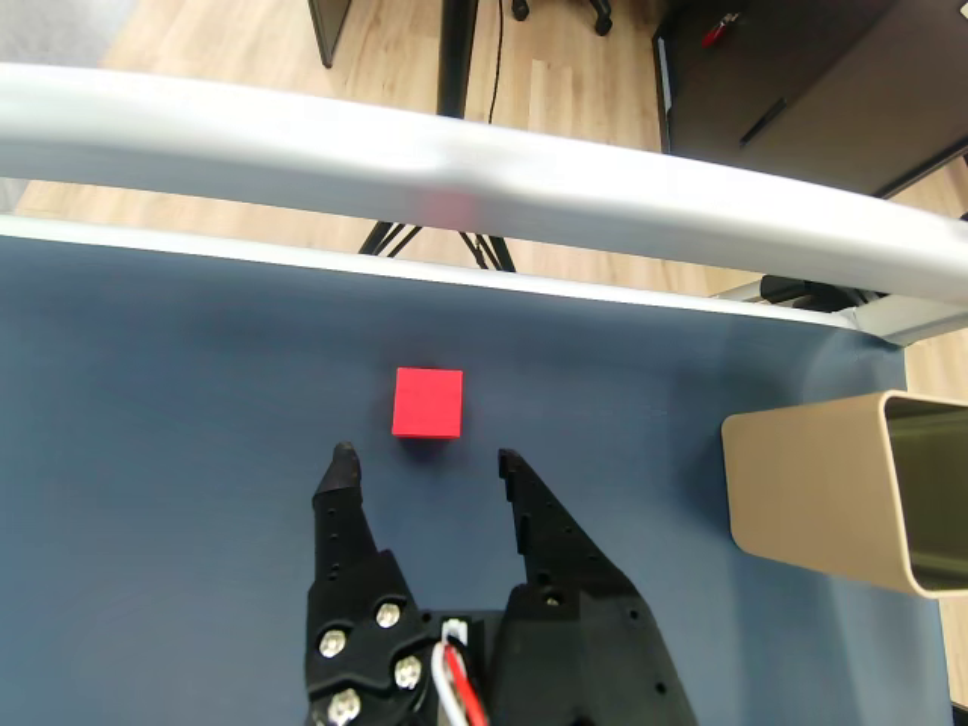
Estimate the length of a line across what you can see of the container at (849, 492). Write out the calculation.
Actual size: about 7.1 cm
Edges: (844, 400), (844, 575)
Size in the image = 575 - 400 = 175 px
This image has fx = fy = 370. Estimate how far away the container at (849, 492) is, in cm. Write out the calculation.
Distance from the camera = focal length * actual size / size in the image = 370 * 7.1 / 175 = 15.0 cm
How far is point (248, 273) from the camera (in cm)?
20.9
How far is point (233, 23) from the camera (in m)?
1.24
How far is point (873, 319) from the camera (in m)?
0.23
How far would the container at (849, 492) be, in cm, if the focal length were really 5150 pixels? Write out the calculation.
Distance from the camera = focal length * actual size / size in the image = 5150 * 7.1 / 175 = 208.9 cm
